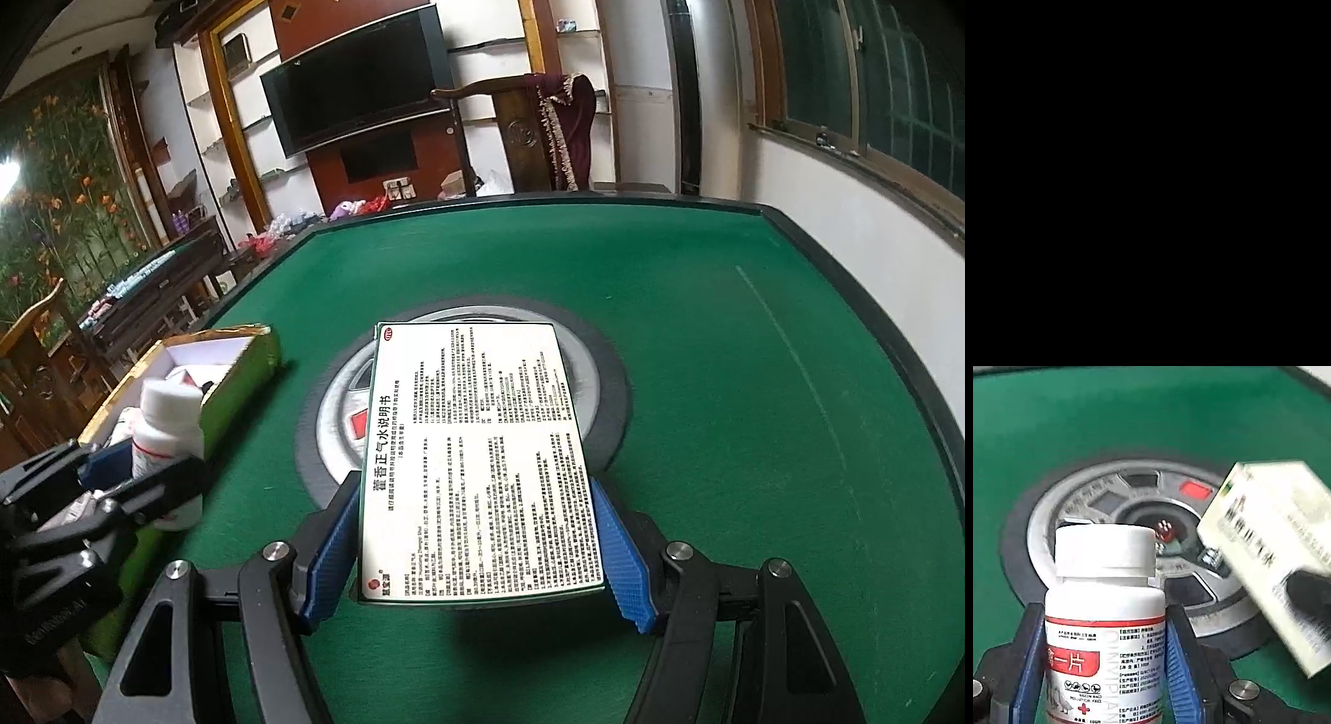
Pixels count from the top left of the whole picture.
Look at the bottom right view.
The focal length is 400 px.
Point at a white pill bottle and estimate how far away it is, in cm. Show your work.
Pixel: (1104, 641)
Opposite edges: (1045, 633), (1165, 633)
Apparent size = 1165 - 1045 = 120 px
Actual size: about 3.1 cm
Depth = focal length * actual size / apparent size = 400 * 3.1 / 120 = 10.3 cm
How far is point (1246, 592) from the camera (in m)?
0.244
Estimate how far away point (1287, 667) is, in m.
0.202
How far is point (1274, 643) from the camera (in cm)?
21.5
